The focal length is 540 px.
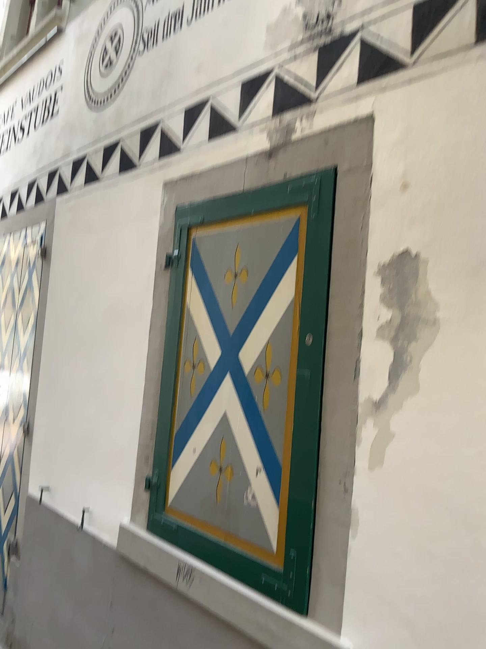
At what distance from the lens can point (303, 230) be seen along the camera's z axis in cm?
197

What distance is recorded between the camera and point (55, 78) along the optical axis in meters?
4.22

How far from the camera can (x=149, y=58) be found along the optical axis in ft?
9.86

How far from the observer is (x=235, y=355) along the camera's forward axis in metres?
2.16

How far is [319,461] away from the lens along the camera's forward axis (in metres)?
1.79

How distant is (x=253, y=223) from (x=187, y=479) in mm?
1105

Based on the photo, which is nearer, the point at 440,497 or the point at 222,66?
the point at 440,497

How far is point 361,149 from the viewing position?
1.81m

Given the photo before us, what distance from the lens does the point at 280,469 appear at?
1.90m

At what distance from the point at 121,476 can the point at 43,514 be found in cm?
85

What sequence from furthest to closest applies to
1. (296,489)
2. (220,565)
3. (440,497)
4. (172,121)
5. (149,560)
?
(172,121) > (149,560) > (220,565) > (296,489) > (440,497)

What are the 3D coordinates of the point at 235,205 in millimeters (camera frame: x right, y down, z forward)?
(-28, -475, 2285)

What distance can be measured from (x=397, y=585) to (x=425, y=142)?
1.30 m

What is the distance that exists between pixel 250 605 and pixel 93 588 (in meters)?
1.11

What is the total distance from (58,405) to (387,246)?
235 centimetres

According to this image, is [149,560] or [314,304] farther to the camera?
[149,560]

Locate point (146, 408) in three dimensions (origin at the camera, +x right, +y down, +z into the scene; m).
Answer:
(-0.46, 0.44, 2.61)

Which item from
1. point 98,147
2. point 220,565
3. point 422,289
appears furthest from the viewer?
point 98,147

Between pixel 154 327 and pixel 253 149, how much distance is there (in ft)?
3.16

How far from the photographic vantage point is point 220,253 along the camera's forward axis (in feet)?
7.64

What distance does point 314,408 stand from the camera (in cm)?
183

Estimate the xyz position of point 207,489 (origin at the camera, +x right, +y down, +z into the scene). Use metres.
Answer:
(-0.14, 0.69, 2.17)

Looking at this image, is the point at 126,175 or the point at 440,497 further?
the point at 126,175
